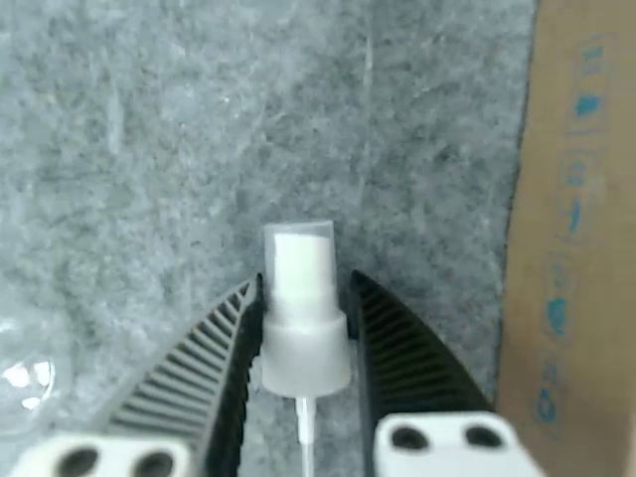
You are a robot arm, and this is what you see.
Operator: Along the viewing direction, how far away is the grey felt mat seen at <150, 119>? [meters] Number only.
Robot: 0.14
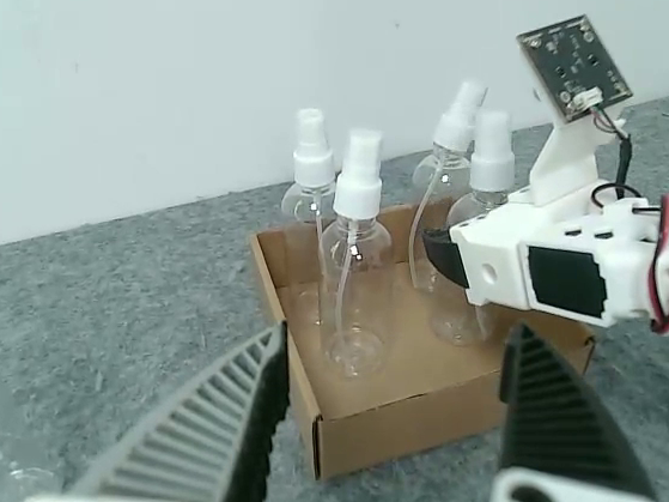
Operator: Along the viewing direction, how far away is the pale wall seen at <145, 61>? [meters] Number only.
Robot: 0.42
